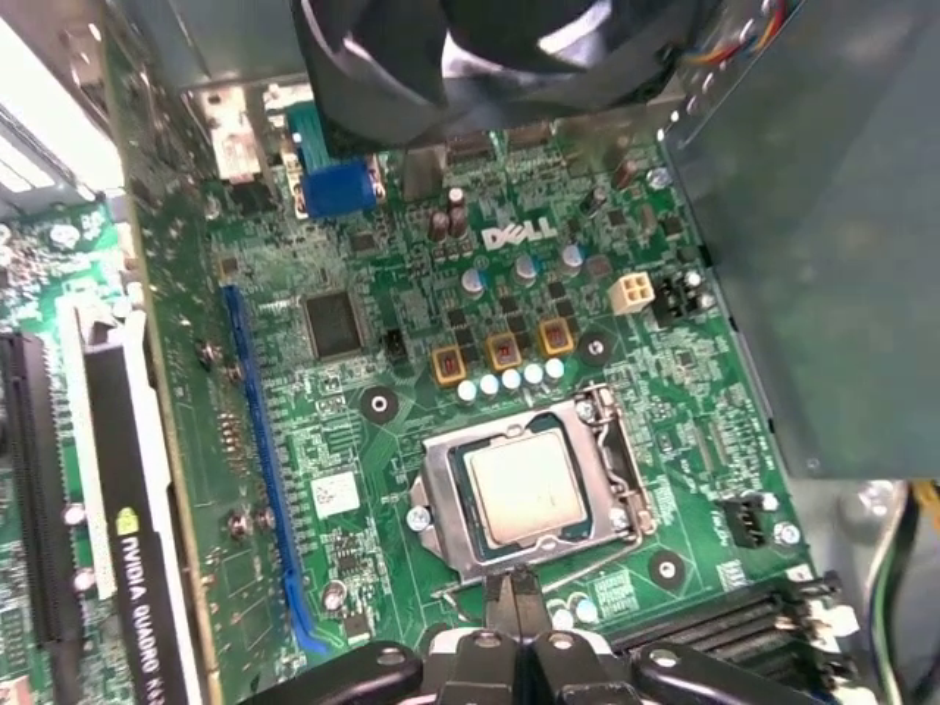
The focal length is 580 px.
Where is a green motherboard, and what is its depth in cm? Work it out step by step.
Location: (367, 304)
Endpoints: (61, 442), (689, 218)
Size in the image = √((689 − 61)² + (442 − 218)²) = 667 px
True size ≈ 22.3 cm
Depth = focal length × true size / size in the image = 580 × 22.3 / 667 = 19.4 cm
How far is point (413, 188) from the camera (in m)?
0.196
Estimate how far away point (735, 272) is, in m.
0.211
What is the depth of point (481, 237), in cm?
20.4
